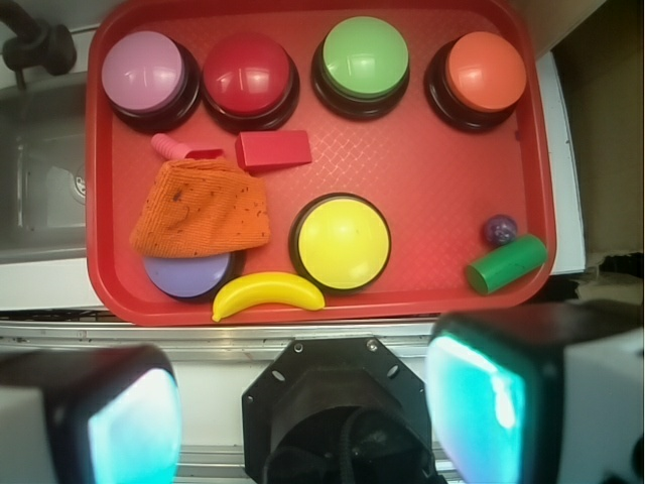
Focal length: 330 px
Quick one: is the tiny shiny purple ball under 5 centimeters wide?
Yep.
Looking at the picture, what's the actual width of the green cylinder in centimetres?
2.9
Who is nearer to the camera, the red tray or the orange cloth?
orange cloth
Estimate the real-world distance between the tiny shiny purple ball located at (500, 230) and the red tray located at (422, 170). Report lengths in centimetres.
8.5
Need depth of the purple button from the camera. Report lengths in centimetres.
27.8
